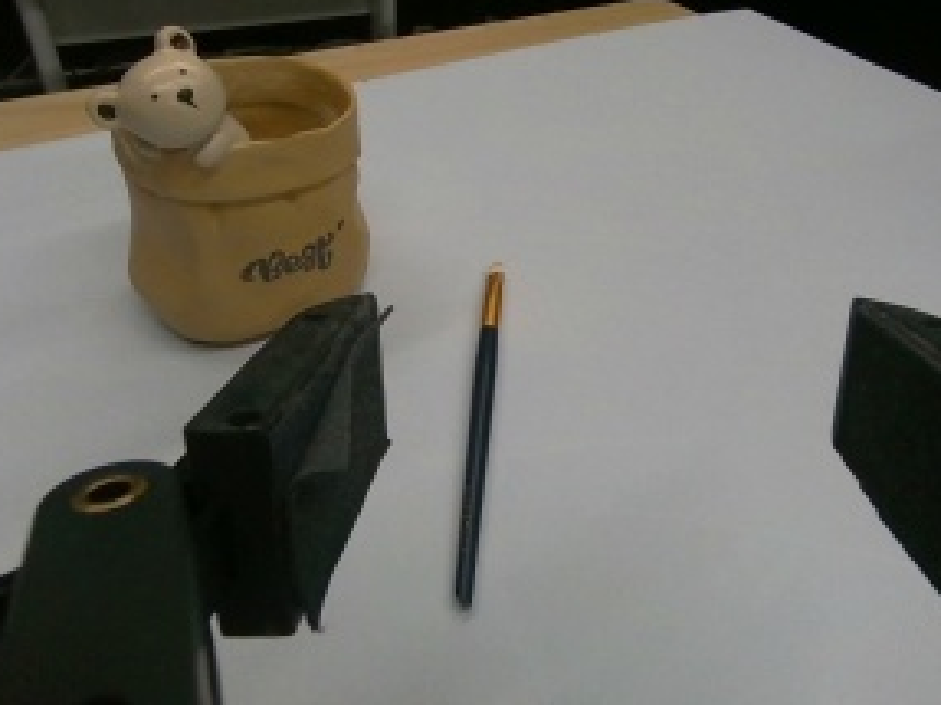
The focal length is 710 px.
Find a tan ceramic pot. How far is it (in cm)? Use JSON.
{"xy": [247, 227], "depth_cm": 22.7}
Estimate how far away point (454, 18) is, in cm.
237.6
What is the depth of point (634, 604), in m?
0.20
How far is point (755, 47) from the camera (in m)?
0.58
